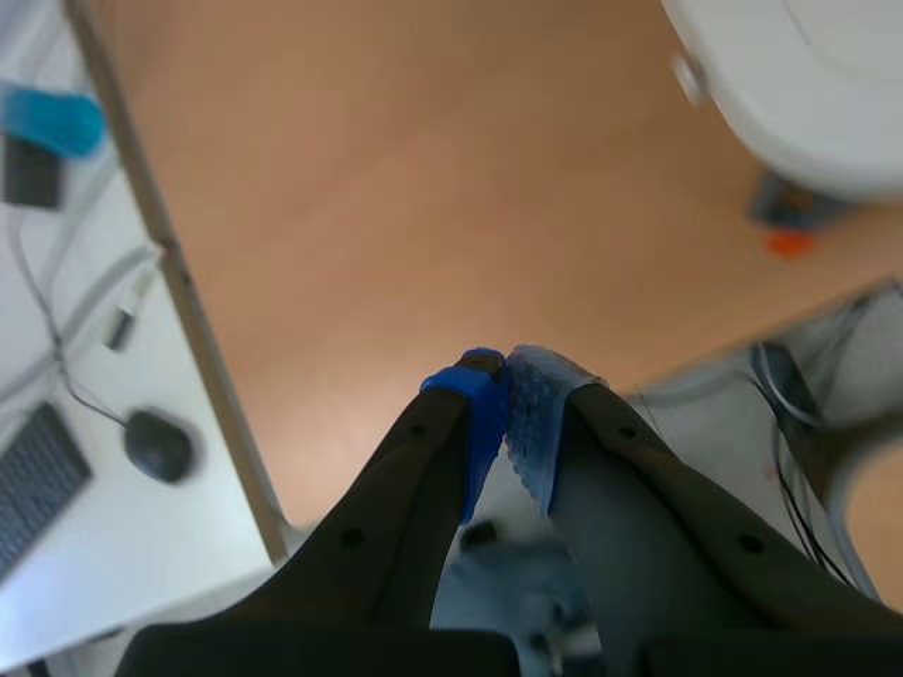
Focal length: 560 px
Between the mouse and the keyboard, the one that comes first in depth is the mouse.
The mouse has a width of 54 millimeters.
